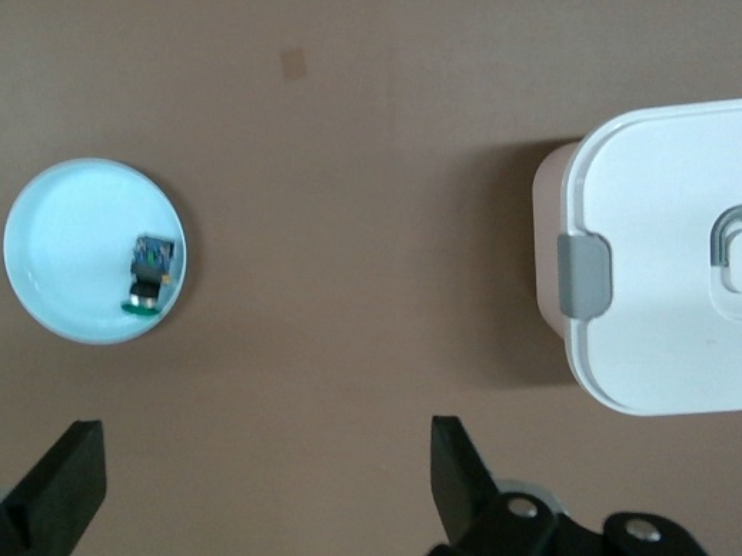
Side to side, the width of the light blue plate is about 18.4cm.
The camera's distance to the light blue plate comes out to 56.8cm.
